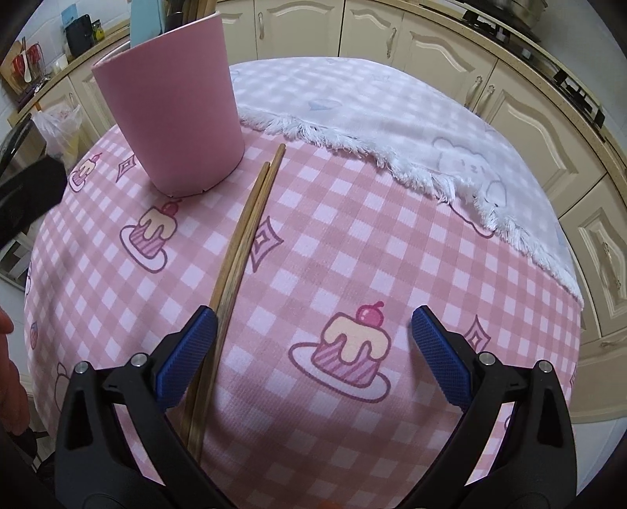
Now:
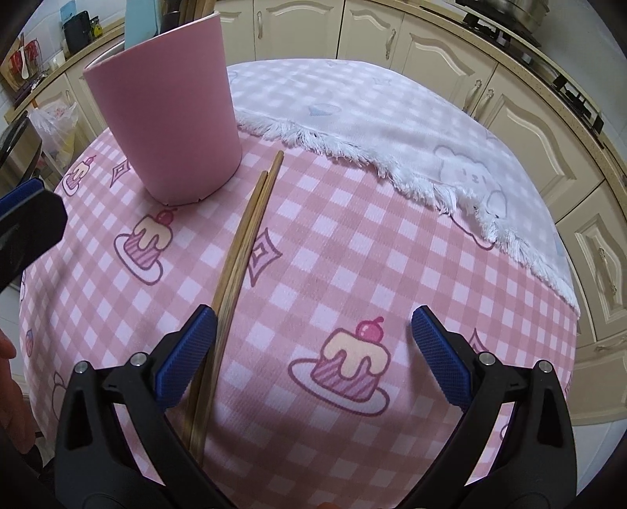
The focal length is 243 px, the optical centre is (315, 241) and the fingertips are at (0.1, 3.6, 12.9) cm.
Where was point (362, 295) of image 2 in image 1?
[362, 280]
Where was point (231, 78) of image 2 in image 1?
[233, 76]
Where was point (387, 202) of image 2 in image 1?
[386, 191]
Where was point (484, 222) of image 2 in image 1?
[483, 210]
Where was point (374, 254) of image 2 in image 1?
[373, 240]
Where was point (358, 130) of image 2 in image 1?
[357, 123]
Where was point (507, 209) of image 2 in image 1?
[506, 199]
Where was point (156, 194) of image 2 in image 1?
[161, 186]
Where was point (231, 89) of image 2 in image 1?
[234, 86]
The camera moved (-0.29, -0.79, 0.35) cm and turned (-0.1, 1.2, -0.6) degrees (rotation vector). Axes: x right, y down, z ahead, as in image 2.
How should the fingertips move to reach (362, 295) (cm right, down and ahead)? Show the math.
Same point in image 1: (362, 280)
Lens distortion: too large to triangulate
Depth by eye ≈ 12.7 cm
Right of the camera = (x - centre x) × depth / focal length = (362 - 315) × 12.7 / 243 = 2.5 cm
Down from the camera = (y - centre y) × depth / focal length = (295 - 241) × 12.7 / 243 = 2.8 cm
From the fingertips = (right, down, depth) - fingertips = (2.5, 2.8, 12.7) - (0.1, 3.6, 12.9) = (2.4, -0.8, -0.2) cm
If I closed now, would that point be between the fingertips? maybe
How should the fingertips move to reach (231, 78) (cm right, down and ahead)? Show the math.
Same point in image 1: (233, 76)
Lens distortion: too large to triangulate
Depth by eye ≈ 22.3 cm
Right of the camera ≈ -9.8 cm
Down from the camera ≈ -19.0 cm
From the fingertips = (right, down, depth) - fingertips = (-9.8, -19.0, 22.3) - (0.1, 3.6, 12.9) = (-9.9, -22.6, 9.4) cm
If I closed now, would that point be between the fingertips? no
